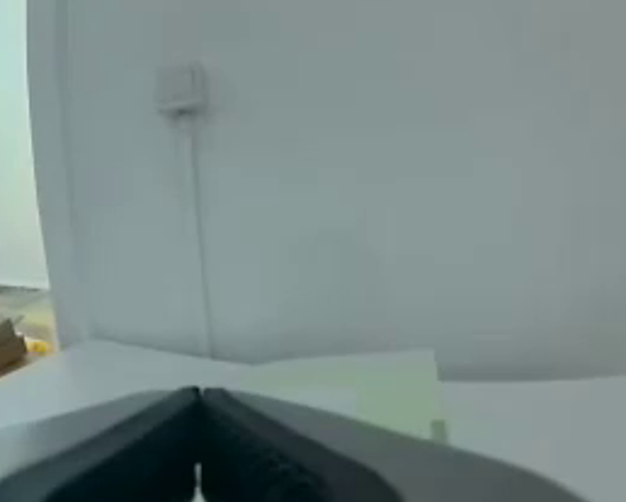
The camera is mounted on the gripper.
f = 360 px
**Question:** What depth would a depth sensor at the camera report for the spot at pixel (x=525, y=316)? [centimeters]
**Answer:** 61.1

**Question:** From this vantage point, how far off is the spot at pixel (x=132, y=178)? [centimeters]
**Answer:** 62.4

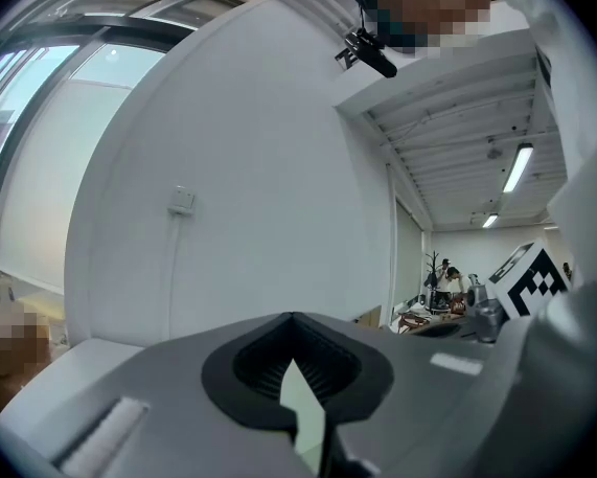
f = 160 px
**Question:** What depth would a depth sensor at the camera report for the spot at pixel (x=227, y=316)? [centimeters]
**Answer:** 52.6

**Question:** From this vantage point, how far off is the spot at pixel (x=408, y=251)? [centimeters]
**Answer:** 303.7

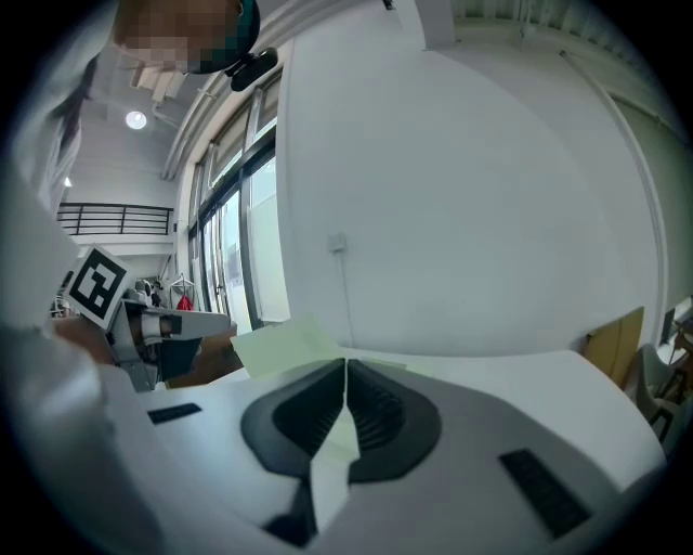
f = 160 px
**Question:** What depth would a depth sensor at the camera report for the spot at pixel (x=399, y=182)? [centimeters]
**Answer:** 60.9

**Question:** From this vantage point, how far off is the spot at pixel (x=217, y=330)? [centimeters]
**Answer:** 17.0

